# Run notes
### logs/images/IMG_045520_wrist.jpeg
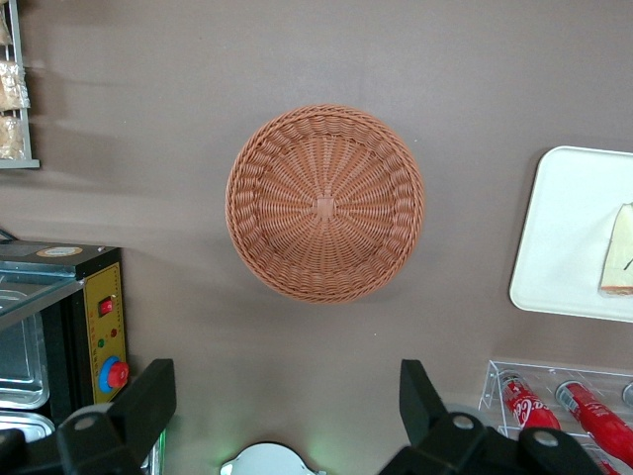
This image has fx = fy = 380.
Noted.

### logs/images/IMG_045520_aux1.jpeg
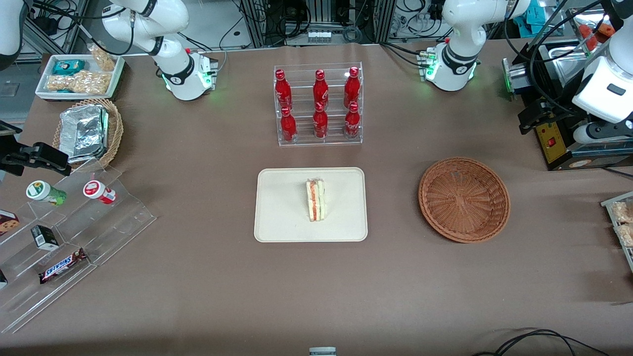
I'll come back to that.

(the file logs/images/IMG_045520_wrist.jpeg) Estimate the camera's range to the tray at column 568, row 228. around 60.3 centimeters
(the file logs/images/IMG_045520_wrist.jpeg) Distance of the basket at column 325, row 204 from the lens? around 61.0 centimeters
